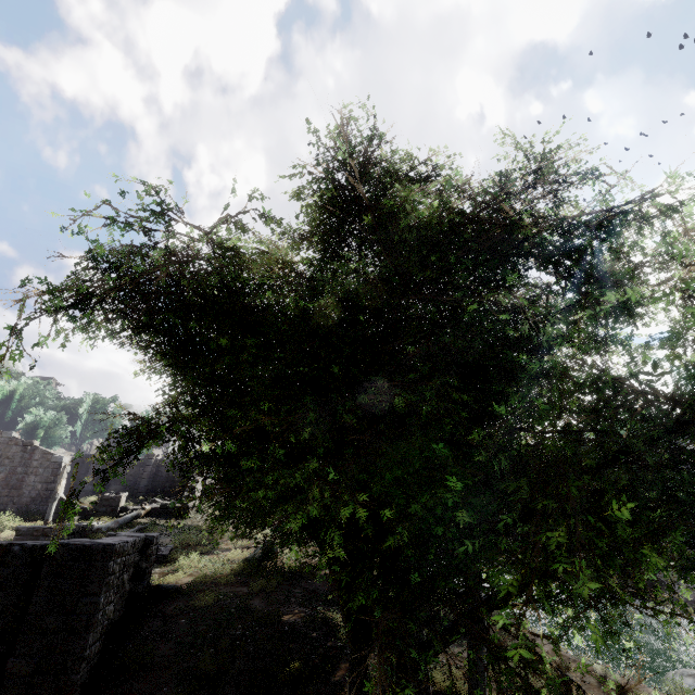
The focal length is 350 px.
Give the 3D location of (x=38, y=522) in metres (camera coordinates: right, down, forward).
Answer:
(-19.74, 11.21, 22.20)

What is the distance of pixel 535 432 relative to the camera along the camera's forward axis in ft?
6.96

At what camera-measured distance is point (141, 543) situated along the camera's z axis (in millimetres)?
11820

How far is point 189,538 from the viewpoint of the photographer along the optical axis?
19047 mm

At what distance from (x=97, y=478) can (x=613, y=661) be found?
43.6 m

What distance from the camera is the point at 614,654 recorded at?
84.2 feet

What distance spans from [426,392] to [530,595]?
1422 millimetres

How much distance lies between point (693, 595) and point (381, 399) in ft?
152

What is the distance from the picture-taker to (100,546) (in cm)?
817

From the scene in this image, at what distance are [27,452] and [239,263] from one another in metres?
31.7

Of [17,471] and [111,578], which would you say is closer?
[111,578]

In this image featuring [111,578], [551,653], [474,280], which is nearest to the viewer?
[474,280]

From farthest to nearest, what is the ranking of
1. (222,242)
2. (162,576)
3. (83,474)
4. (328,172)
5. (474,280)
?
1. (83,474)
2. (162,576)
3. (328,172)
4. (222,242)
5. (474,280)

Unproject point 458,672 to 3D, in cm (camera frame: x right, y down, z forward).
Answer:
(285, 832, 889)

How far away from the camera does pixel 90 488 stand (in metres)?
31.2

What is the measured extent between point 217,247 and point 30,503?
31078 mm

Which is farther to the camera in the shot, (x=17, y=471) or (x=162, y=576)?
(x=17, y=471)

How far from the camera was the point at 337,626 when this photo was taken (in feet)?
34.4

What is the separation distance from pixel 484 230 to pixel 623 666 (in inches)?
1382

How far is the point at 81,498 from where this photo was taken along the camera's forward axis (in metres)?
29.2

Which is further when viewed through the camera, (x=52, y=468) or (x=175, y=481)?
(x=175, y=481)

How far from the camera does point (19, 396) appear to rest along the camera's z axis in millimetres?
57625

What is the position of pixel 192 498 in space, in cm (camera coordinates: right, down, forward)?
(-183, 179, 411)
